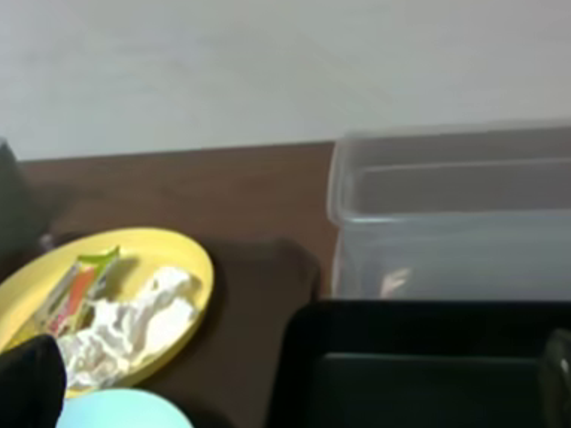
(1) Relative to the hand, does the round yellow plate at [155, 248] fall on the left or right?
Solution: left
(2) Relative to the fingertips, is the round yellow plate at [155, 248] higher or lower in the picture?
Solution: higher
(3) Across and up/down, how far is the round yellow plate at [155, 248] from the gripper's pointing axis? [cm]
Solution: 12.4 cm left, 14.8 cm down
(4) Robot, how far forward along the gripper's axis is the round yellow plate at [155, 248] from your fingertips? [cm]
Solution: approximately 30.2 cm
